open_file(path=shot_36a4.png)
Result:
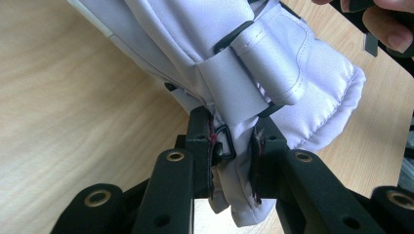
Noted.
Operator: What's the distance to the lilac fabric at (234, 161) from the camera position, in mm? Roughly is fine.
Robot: approximately 92 millimeters
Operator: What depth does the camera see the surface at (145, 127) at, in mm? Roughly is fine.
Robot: approximately 170 millimeters
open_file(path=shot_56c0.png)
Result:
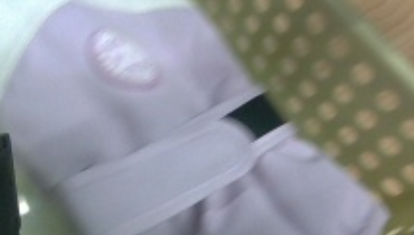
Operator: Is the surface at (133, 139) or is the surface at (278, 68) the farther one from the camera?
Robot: the surface at (278, 68)
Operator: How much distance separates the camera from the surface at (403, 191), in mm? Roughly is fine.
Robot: approximately 183 millimeters
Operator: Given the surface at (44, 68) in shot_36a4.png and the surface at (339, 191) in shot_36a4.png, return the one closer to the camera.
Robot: the surface at (339, 191) in shot_36a4.png
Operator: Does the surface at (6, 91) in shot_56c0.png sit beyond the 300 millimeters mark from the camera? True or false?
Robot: false
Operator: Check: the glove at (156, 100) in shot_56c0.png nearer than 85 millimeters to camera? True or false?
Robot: false
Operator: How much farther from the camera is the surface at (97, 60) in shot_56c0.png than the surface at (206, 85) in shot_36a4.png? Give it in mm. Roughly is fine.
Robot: 67 millimeters
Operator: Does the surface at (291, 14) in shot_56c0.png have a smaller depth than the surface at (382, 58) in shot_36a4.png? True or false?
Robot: true
